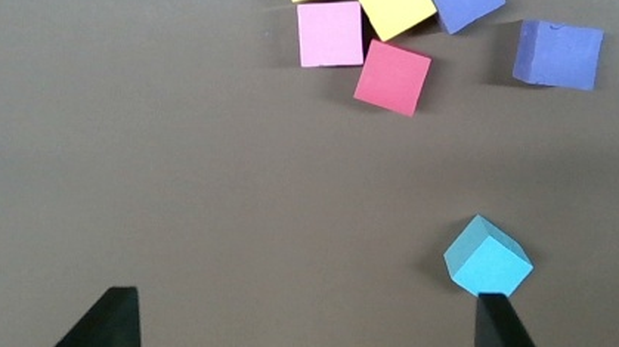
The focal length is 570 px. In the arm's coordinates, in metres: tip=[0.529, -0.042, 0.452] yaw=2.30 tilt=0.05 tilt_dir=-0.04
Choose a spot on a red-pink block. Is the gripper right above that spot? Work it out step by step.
Red-pink block: pixel (393, 76)
Spot straight below the gripper: (351, 109)
Offset right in the picture ≈ 0.042 m
Offset up in the picture ≈ 0.040 m
Picture right, in the arm's axes = (cos(yaw), sin(yaw)) = (cos(2.30), sin(2.30)) = (-0.666, 0.746)
Picture up, in the arm's axes = (-sin(yaw), cos(yaw)) = (-0.746, -0.666)
Move = offset right × picture right + offset up × picture up = 0.042 × (-0.666, 0.746) + 0.040 × (-0.746, -0.666) = (-0.058, 0.005) m
New position = tip + move = (0.529, -0.042) + (-0.058, 0.005) = (0.471, -0.037) m
Distance to move = √((-0.058)² + 0.005²) = 0.058 m
Lined up (within 0.02 m)? 0.058 ≥ 0.02, so no
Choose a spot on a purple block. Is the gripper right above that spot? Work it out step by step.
Purple block: pixel (557, 55)
Spot straight below the gripper: (351, 109)
Offset right in the picture ≈ 0.199 m
Offset up in the picture ≈ 0.057 m
Picture right, in the arm's axes = (cos(yaw), sin(yaw)) = (cos(2.30), sin(2.30)) = (-0.666, 0.746)
Picture up, in the arm's axes = (-sin(yaw), cos(yaw)) = (-0.746, -0.666)
Move = offset right × picture right + offset up × picture up = 0.199 × (-0.666, 0.746) + 0.057 × (-0.746, -0.666) = (-0.175, 0.110) m
New position = tip + move = (0.529, -0.042) + (-0.175, 0.110) = (0.354, 0.068) m
Distance to move = √((-0.175)² + 0.110²) = 0.207 m
Lined up (within 0.02 m)? 0.207 ≥ 0.02, so no
